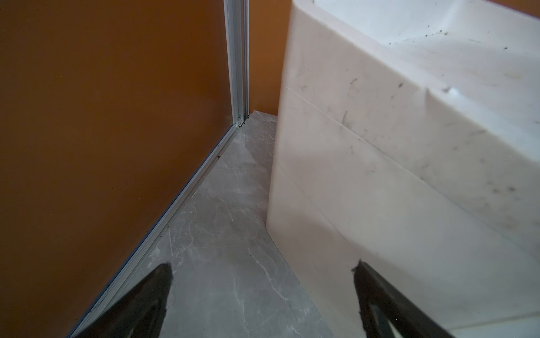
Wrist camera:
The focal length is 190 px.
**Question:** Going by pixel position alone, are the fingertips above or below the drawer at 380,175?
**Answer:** below

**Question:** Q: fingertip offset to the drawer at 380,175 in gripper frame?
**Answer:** 66 mm to the right, 34 mm up, 32 mm forward

